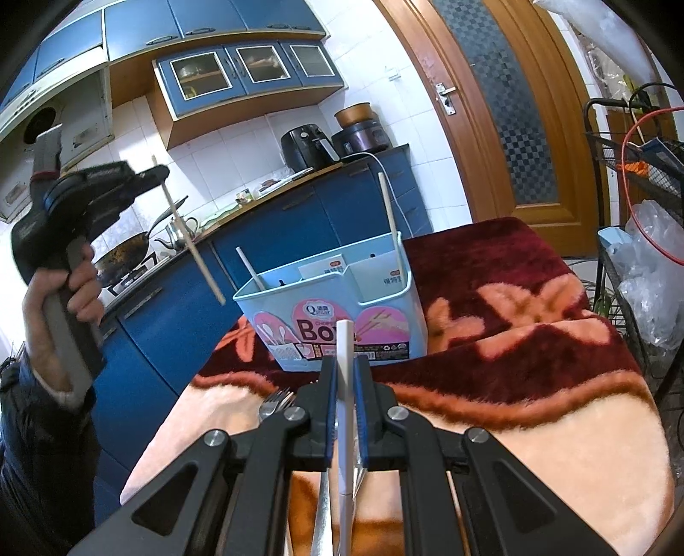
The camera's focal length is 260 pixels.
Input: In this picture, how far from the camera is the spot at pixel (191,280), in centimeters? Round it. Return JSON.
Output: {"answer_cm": 71}
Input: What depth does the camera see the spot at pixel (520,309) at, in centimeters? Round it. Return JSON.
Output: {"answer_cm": 24}
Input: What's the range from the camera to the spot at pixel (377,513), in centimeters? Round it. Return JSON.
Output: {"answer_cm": 13}
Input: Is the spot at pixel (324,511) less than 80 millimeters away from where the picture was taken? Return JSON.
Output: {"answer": false}
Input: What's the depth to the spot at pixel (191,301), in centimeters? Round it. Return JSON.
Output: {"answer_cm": 71}
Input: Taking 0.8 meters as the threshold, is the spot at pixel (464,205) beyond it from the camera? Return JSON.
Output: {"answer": true}
